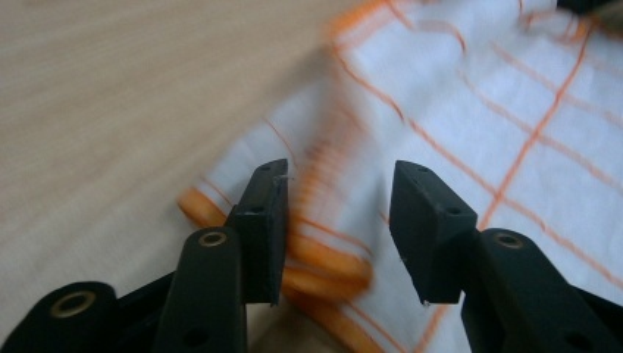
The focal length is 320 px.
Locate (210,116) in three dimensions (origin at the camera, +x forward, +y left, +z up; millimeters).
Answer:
(132, 42, 25)

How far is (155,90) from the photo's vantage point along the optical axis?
0.133m

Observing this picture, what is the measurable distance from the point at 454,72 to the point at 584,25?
0.128m

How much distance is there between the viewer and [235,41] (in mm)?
153

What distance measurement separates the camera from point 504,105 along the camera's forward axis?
0.165 metres

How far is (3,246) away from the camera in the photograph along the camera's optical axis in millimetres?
98

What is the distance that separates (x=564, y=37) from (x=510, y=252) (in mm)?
213

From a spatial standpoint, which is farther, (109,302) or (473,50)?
(473,50)

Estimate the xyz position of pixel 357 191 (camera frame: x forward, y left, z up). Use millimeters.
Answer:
(103, -15, -5)

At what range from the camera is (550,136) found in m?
0.161

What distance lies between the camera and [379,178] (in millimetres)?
113

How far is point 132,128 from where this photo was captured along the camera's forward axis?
123mm

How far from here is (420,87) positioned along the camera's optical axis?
14.9 cm

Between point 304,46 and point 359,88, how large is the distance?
0.160 feet

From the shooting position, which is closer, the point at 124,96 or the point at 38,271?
the point at 38,271

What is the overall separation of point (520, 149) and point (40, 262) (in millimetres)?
197

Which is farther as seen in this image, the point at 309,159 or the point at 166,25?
the point at 166,25
